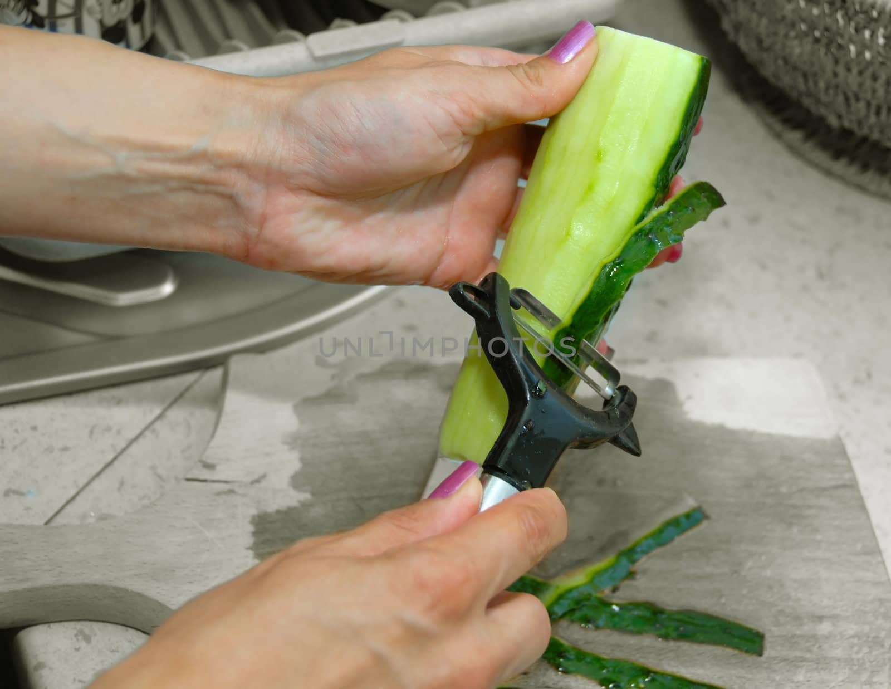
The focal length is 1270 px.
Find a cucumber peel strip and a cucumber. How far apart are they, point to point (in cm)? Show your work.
Cucumber peel strip: at (634, 264), depth ≈ 42.0 cm
Cucumber: at (592, 212), depth ≈ 42.1 cm
Gap in the image plane ≈ 2.2 cm
Depth gap = 42.1 - 42.0 = 0.1 cm
Straight-line distance = √(gap in the image plane² + depth gap²) = √(2.2² + 0.1²) = 2.2 cm
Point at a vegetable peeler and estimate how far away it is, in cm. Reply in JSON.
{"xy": [538, 394], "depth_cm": 38.5}
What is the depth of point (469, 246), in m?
0.499
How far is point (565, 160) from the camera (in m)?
0.425
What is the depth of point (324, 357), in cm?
53.3
